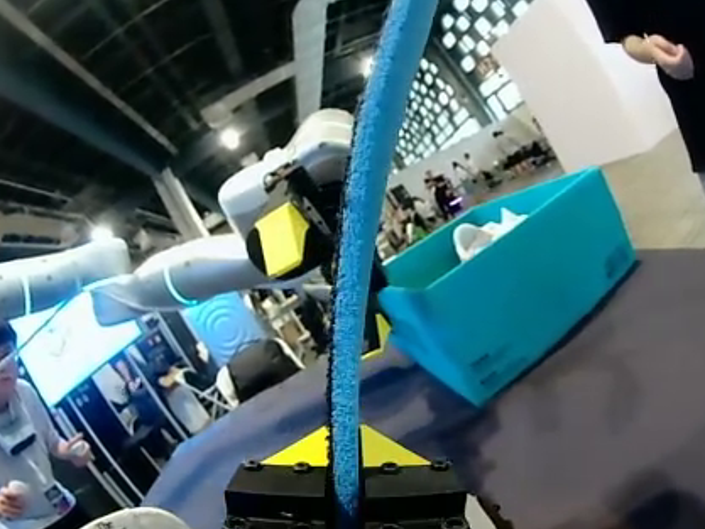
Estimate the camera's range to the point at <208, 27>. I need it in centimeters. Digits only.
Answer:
425.0
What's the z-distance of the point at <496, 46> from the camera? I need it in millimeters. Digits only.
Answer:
5058
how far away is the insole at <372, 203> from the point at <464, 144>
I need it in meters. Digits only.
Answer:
7.922
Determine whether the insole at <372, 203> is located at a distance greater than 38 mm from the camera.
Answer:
yes
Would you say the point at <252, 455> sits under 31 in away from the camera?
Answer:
yes
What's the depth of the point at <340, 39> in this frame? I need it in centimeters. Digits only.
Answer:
615.3
